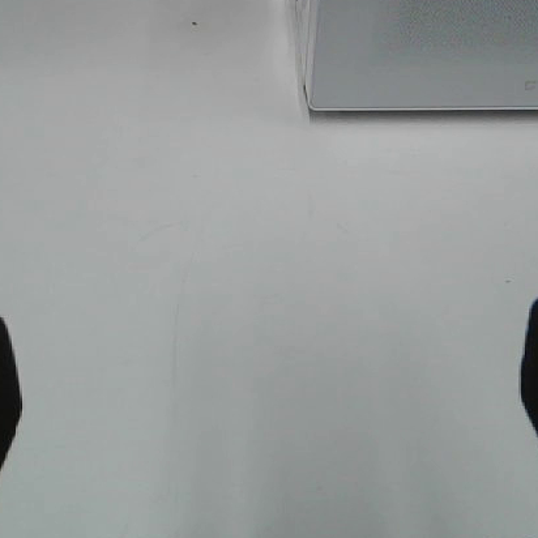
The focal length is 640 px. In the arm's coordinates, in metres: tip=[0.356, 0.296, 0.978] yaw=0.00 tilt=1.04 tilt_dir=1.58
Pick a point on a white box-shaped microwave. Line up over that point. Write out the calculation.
White box-shaped microwave: pixel (421, 18)
Going straight down, the gripper lands: below the picture
Error right in the picture ≈ 0.110 m
Error up in the picture ≈ 0.353 m
Picture right, in the arm's axes = (cos(yaw), sin(yaw)) = (cos(0.00), sin(0.00)) = (1.000, 0.000)
Picture up, in the arm's axes = (-sin(yaw), cos(yaw)) = (0.000, 1.000)
Move = error right × picture right + error up × picture up = 0.110 × (1.000, 0.000) + 0.353 × (0.000, 1.000) = (0.110, 0.353) m
Target = tip + move = (0.356, 0.296) + (0.110, 0.353) = (0.466, 0.649) m
Distance to move = √(0.110² + 0.353²) = 0.370 m
Lined up to begin with (within 0.02 m)? 0.370 ≥ 0.02, so no
